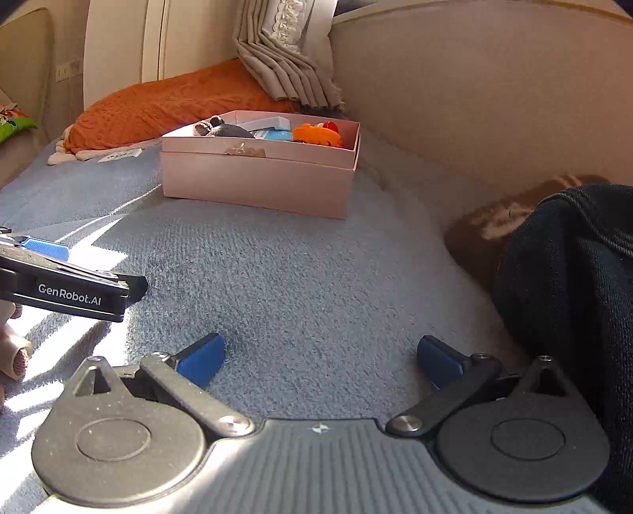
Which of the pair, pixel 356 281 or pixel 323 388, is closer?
pixel 323 388

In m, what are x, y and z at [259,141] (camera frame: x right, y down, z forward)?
(-0.056, -0.115, 0.244)

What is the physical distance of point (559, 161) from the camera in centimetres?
24.0

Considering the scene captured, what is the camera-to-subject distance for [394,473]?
4.3 centimetres

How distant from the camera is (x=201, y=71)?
26.62 inches

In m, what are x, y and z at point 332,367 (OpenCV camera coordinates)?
(0.006, 0.049, 0.141)

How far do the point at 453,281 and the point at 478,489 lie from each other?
0.196 m

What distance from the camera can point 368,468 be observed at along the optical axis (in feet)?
0.145

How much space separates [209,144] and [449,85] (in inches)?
14.48

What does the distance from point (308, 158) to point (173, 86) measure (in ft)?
2.274

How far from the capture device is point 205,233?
0.234m

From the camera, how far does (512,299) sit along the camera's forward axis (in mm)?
159

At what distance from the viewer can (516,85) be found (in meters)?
0.260

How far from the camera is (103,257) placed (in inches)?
7.79

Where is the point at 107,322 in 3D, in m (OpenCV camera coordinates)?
(-0.134, 0.033, 0.148)

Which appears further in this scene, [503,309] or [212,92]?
[212,92]

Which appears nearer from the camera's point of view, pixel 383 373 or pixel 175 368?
pixel 175 368

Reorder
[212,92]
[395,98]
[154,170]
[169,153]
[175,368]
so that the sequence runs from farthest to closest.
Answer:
[212,92] → [395,98] → [154,170] → [169,153] → [175,368]

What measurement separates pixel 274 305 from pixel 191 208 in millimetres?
163

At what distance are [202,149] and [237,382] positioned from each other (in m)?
0.223

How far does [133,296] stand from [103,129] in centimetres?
59.5

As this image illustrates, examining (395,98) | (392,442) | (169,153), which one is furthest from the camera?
(395,98)

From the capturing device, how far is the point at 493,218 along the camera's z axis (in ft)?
0.757
